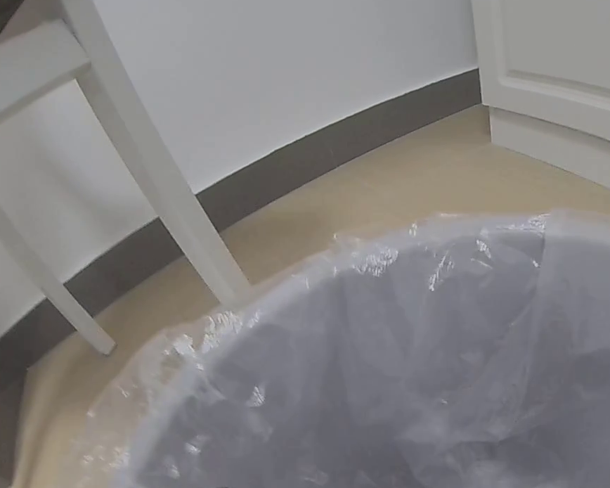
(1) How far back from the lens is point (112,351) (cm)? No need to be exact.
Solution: Depth: 59 centimeters.
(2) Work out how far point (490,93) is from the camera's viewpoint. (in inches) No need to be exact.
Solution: The camera is 24 inches from point (490,93).
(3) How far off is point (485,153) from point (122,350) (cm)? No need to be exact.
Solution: I get 75 centimeters.
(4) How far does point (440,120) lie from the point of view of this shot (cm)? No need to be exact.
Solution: Depth: 85 centimeters.
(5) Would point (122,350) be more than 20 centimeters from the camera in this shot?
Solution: yes
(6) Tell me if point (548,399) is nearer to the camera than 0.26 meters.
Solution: yes
